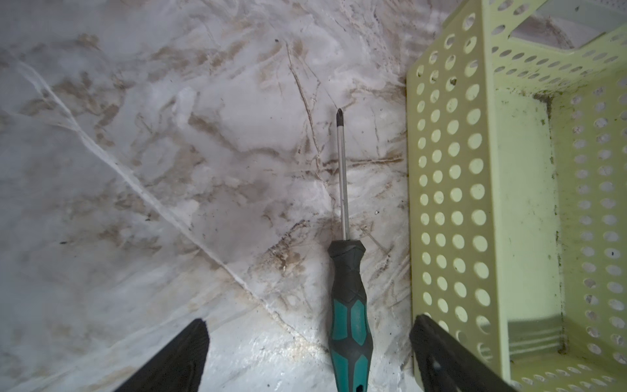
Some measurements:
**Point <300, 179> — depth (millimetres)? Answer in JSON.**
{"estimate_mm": 180}

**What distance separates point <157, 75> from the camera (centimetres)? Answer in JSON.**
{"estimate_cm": 16.0}

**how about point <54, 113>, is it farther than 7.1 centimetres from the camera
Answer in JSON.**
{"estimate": true}

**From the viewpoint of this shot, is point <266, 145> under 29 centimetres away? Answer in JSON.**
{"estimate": true}

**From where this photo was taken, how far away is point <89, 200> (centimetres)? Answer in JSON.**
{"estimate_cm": 14.6}

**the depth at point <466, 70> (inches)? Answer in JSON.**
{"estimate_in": 5.5}

